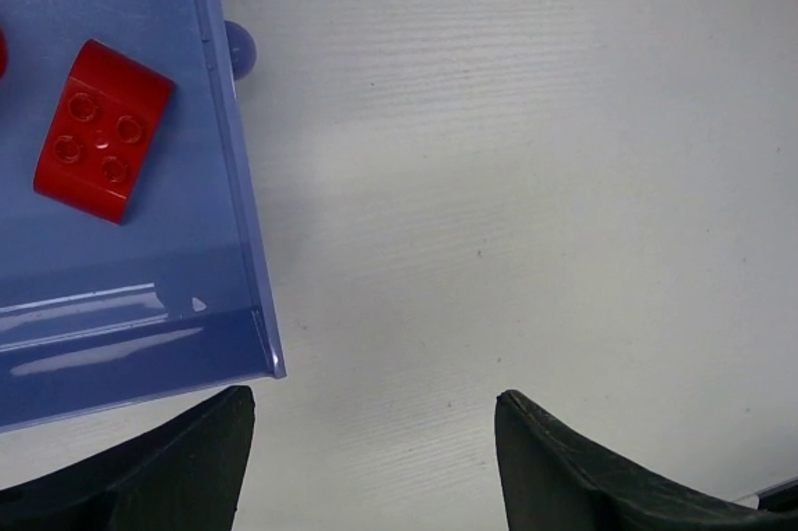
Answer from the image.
Prompt: The red rounded lego at (113, 101): how long, in cm? Answer in JSON.
Response: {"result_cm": 5.8}

Prompt: If I'm looking through this camera, how far away is the red rounded lego at (113, 101), in cm? Answer in JSON.
Response: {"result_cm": 19.2}

